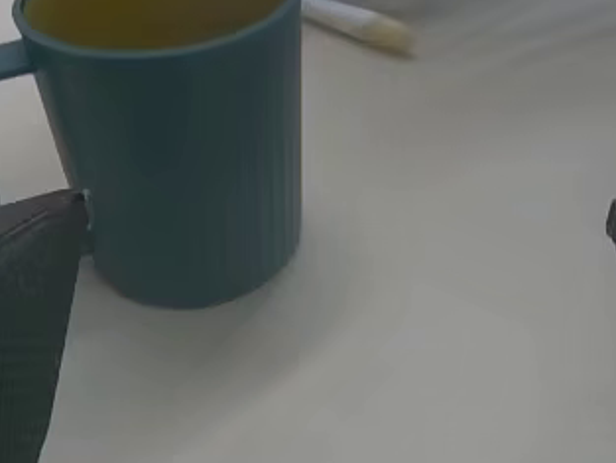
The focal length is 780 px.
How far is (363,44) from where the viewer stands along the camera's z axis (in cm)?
34.7

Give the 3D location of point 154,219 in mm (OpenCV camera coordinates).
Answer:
(-42, -3, 213)

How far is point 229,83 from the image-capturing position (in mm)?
190

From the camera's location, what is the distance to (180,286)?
0.231 meters

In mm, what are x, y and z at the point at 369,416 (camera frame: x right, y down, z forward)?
(16, 49, 209)

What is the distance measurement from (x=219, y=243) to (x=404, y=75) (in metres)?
0.144

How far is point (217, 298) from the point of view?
23.7 centimetres

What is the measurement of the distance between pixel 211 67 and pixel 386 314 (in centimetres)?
9.3

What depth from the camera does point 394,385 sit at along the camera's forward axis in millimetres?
216

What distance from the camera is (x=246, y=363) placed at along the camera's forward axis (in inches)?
8.76

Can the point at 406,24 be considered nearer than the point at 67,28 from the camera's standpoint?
No

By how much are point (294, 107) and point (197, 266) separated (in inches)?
2.11

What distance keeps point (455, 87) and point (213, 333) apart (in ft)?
0.511

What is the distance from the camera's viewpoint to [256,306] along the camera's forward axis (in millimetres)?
239

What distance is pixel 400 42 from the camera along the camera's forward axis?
34.2 cm

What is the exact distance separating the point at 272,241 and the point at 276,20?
7.2cm

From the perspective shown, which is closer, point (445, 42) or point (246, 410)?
point (246, 410)

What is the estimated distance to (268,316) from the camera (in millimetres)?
235

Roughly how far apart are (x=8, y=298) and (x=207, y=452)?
13.8 cm

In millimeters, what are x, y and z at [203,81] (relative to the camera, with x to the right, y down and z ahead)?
(-25, -36, 187)
